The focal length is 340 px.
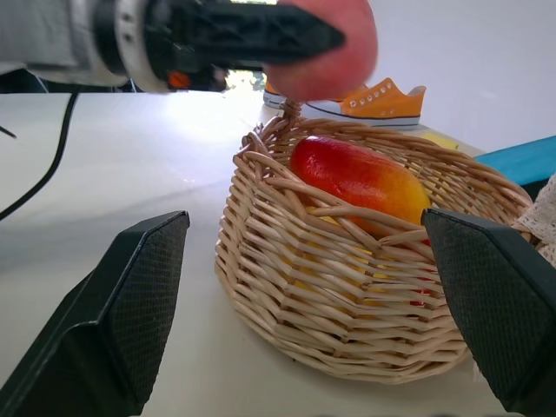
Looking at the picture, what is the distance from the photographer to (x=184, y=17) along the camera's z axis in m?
0.160

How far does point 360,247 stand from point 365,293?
0.88 inches

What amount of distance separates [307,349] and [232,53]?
0.158 metres

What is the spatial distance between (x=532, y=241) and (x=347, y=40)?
13.4 centimetres

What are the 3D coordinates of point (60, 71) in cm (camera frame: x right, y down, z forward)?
(-11.3, -7.3, 18.0)

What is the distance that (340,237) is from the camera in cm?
15.5

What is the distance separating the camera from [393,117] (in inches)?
27.54

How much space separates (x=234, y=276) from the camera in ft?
0.692

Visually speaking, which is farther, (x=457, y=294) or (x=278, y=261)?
(x=278, y=261)

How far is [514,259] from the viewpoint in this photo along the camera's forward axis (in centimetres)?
6.6

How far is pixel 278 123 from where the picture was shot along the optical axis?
261mm

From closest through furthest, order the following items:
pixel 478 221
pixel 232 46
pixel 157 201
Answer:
pixel 478 221 < pixel 232 46 < pixel 157 201

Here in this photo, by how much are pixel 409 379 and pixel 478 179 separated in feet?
0.538

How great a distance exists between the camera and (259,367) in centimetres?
19.3

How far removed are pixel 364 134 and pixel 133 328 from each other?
0.280 meters

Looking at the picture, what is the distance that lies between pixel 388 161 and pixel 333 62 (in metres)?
0.098

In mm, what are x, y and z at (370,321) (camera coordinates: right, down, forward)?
(47, 55, 166)

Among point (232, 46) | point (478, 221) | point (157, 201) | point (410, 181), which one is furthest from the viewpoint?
point (157, 201)

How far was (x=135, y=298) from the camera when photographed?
65 mm

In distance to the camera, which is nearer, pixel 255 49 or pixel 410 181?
pixel 255 49

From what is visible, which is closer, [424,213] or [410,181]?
[424,213]

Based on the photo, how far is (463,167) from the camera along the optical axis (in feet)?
0.894

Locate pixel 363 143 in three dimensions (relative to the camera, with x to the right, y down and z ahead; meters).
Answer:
(0.082, -0.059, 0.311)
